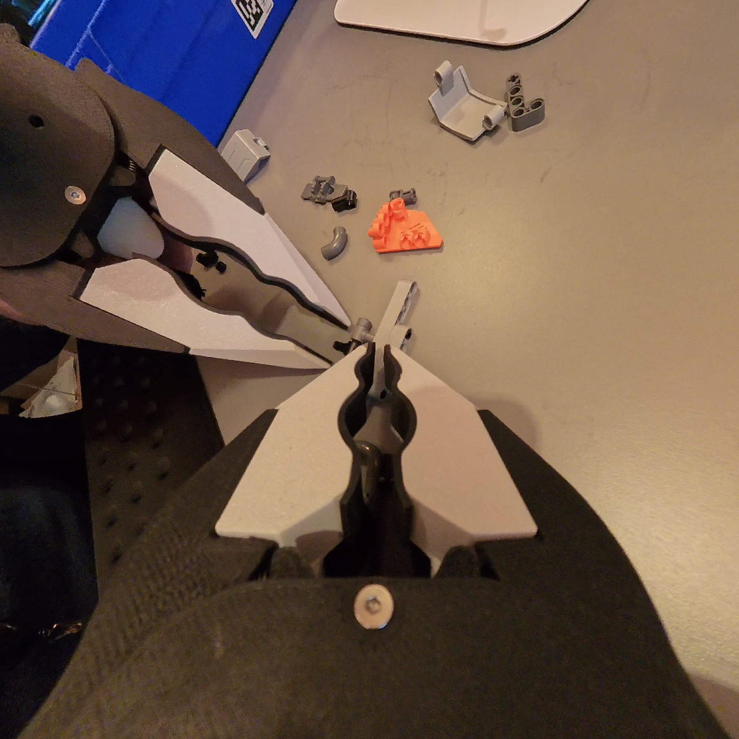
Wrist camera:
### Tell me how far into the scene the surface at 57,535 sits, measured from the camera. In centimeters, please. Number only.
21.8

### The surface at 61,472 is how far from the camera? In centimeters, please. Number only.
24.8

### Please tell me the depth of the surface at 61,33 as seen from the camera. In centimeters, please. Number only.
36.1

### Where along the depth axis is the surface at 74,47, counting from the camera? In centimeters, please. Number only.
37.0

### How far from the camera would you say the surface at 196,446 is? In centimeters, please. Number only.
19.5

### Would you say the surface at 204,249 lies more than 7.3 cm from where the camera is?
Yes

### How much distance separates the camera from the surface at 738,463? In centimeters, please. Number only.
9.9

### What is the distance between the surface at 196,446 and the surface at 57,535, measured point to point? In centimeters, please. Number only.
12.1

